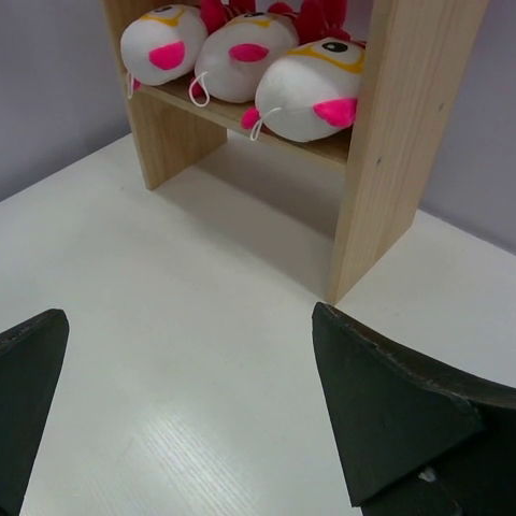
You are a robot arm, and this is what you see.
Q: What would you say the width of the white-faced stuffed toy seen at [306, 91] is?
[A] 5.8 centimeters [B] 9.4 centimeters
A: [B] 9.4 centimeters
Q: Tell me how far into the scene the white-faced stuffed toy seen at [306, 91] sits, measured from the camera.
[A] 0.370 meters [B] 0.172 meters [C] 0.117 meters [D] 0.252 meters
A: [A] 0.370 meters
